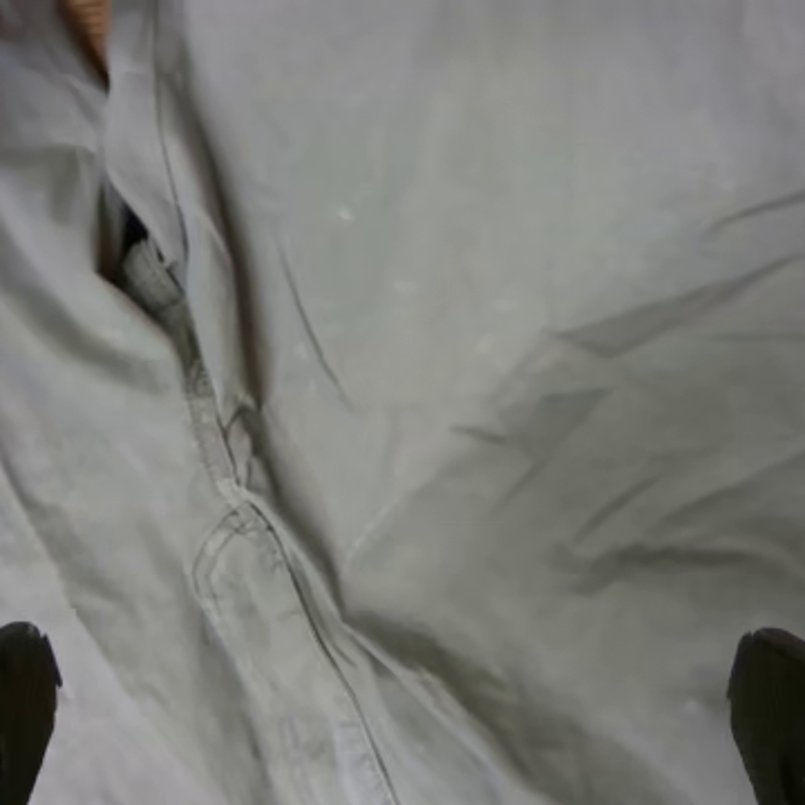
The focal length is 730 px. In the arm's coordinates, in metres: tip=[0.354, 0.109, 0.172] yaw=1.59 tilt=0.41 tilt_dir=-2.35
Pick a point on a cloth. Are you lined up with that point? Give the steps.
Cloth: pixel (401, 356)
Going straight down, the gripper lands at: (537, 430)
Gap right in the picture: about -0.053 m
Gap up in the picture: about 0.026 m
Picture right, in the arm's axes = (cos(yaw), sin(yaw)) = (cos(1.59), sin(1.59)) = (-0.019, 1.000)
Picture up, in the arm's axes = (-sin(yaw), cos(yaw)) = (-1.000, -0.019)
Move = gap right * picture right + gap up * picture up = -0.053 * (-0.019, 1.000) + 0.026 * (-1.000, -0.019) = (-0.025, -0.053) m
Goal = tip + move = (0.354, 0.109) + (-0.025, -0.053) = (0.329, 0.056) m
Distance to move = sqrt((-0.025)^2 + (-0.053)^2) = 0.059 m
Lined up (within 0.02 m)? 0.059 >= 0.02, so no
